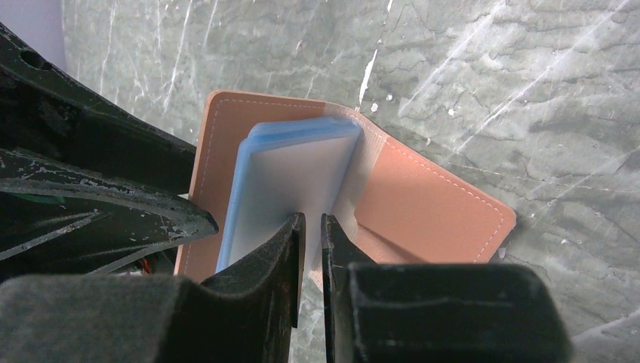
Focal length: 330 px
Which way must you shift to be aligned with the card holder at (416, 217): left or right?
Right, no doubt.

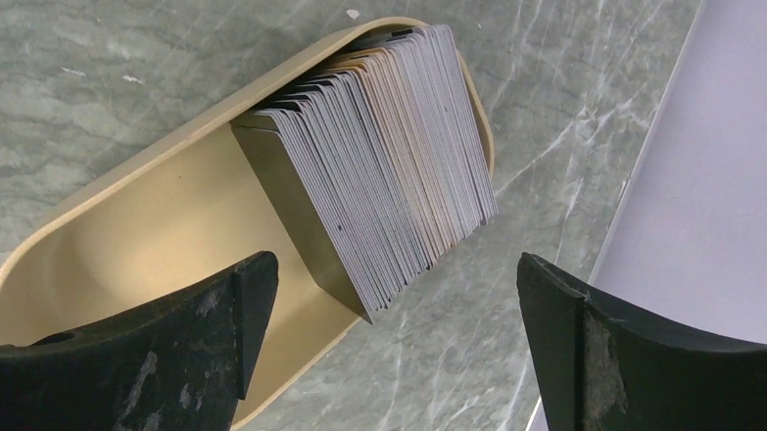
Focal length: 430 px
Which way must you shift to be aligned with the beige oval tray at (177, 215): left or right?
Left, no doubt.

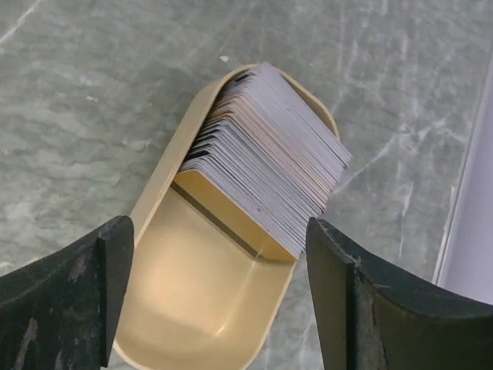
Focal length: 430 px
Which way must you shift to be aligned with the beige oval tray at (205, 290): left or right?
Left, no doubt.

